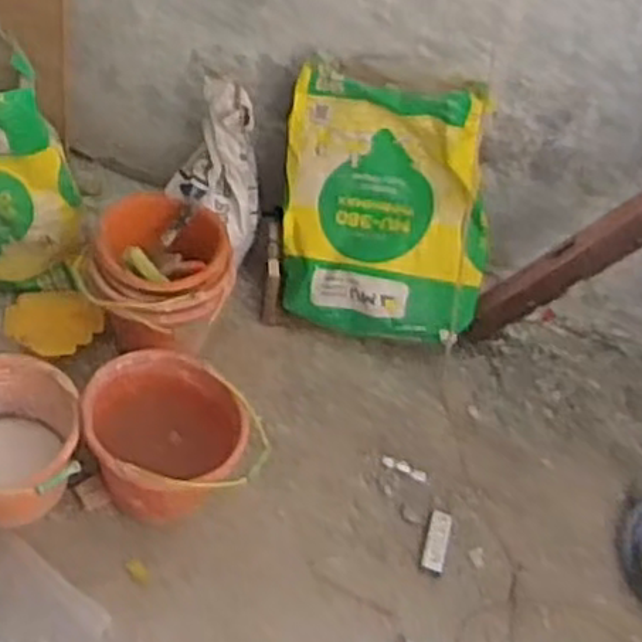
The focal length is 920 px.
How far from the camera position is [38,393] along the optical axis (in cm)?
165.7

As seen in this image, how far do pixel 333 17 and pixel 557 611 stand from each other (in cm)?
114.9

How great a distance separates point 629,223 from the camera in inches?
67.50

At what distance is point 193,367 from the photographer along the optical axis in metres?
1.668

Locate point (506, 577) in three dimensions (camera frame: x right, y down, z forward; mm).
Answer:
(302, 430, 1700)

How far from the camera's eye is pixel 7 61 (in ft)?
5.659

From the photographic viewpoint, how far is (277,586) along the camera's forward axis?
161.8 centimetres

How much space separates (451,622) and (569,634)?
192mm

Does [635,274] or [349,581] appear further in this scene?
[635,274]

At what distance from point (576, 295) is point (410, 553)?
2.618ft

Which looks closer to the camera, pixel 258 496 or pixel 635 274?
pixel 258 496

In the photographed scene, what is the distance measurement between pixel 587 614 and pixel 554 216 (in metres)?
0.802

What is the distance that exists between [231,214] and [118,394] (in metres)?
0.561

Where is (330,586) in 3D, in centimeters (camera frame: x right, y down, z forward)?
(0.6, 44.1, 163.0)

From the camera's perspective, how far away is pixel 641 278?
2.113 metres

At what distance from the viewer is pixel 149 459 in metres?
1.573

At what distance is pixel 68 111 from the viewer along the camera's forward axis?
6.977 feet

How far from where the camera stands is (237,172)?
6.388 feet

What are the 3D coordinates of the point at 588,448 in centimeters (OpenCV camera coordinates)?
(49.4, 23.3, 189.7)

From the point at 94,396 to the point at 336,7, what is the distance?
0.893m
